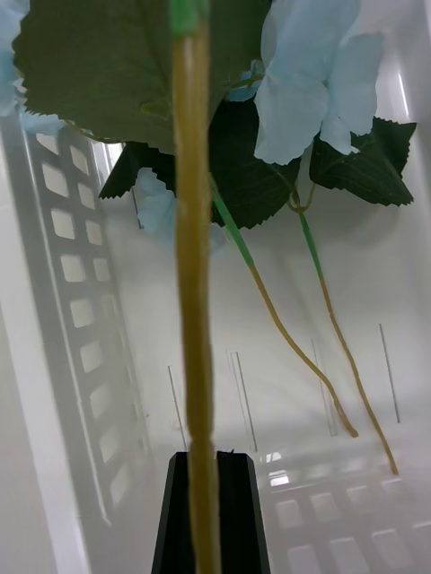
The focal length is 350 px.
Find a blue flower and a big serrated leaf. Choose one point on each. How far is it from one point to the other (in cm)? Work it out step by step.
Blue flower: at (312, 73), depth ≈ 13.6 cm
Big serrated leaf: at (377, 170), depth ≈ 21.0 cm
Offset in the image plane ≈ 6.2 cm
Depth offset = 21.0 - 13.6 = 7.4 cm
Total distance = √(offset in the image plane² + depth offset²) = √(6.2² + 7.4²) = 9.7 cm
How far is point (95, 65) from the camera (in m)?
0.121
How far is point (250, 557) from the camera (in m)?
0.075
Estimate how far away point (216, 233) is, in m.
0.256
